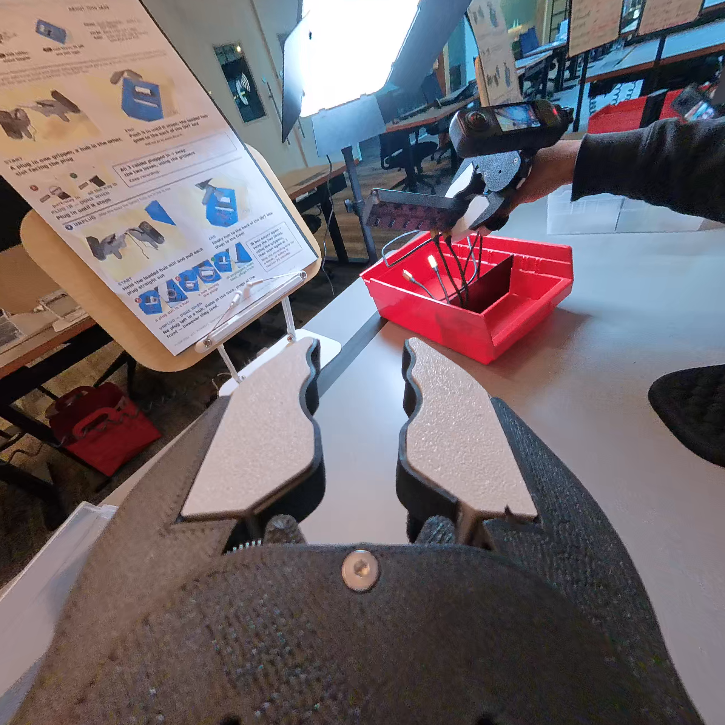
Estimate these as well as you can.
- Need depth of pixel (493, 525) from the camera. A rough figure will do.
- around 6cm
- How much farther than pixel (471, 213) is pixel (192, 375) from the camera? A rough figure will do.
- around 160cm
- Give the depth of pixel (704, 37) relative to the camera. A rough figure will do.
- around 184cm
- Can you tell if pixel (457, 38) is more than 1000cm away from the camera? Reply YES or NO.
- NO
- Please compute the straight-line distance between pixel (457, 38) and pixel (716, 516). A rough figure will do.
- around 715cm
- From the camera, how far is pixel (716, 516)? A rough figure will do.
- around 27cm
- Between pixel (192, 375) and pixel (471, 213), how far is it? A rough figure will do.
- around 206cm
